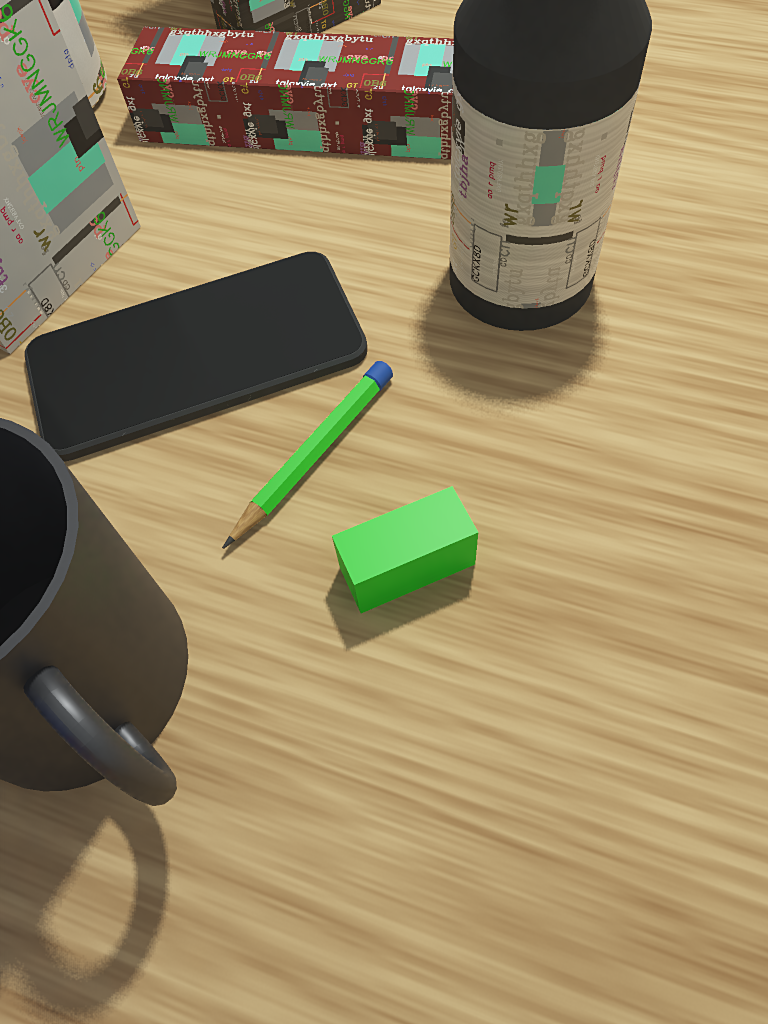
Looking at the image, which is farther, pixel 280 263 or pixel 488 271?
pixel 280 263

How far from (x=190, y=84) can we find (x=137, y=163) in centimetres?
5.5

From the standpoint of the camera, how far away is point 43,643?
0.675ft

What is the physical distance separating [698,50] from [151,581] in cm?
43.4

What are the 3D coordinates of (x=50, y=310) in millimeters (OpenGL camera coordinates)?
(-163, 99, -393)

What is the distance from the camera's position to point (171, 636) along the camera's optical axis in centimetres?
28.7

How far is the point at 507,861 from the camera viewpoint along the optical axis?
0.870ft

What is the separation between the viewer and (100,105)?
473 mm

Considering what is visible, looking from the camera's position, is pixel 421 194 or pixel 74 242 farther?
pixel 421 194

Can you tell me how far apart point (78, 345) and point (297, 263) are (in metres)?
0.110

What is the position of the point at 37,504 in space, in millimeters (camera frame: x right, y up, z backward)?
(-119, 3, -275)

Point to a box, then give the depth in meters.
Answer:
(292, 91), 0.411 meters

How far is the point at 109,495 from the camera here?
343 mm

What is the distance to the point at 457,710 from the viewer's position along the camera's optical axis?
29.0 cm

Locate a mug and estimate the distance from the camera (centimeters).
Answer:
[78,637], 21.9 centimeters

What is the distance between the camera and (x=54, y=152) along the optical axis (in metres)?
0.354

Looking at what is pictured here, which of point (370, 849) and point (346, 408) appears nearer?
point (370, 849)

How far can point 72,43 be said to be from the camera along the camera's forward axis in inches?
17.12

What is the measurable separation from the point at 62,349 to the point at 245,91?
168mm
